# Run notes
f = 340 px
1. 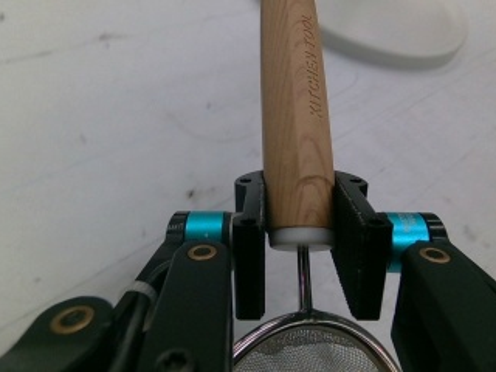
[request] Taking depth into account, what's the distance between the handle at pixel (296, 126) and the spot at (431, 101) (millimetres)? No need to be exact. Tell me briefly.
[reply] Approximately 196 mm.
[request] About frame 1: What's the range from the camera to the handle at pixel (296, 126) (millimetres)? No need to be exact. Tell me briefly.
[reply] It's about 89 mm away.
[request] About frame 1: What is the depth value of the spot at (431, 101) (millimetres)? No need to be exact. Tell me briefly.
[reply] I'd estimate 237 mm.
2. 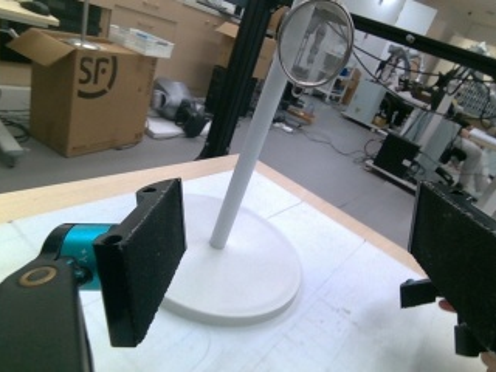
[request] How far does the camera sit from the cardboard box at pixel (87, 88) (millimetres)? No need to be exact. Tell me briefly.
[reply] I'd say 1592 mm.
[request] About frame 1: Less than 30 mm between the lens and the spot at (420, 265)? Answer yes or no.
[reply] no
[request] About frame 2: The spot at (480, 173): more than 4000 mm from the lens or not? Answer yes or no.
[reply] no
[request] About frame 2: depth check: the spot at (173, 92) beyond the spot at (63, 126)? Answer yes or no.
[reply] yes
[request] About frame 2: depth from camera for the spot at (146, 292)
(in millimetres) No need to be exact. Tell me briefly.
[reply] Maybe 76 mm.
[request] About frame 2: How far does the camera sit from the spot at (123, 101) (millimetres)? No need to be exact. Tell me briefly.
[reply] 1813 mm or so.
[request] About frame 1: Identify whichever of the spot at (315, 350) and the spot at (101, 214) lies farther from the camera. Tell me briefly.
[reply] Probably the spot at (101, 214).
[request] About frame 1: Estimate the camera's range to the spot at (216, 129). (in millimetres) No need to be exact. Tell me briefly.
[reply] Roughly 179 mm.
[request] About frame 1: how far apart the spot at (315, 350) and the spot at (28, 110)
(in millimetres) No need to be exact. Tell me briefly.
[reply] approx 163 mm
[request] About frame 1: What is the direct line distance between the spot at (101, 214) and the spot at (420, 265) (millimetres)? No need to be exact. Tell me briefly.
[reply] ~121 mm
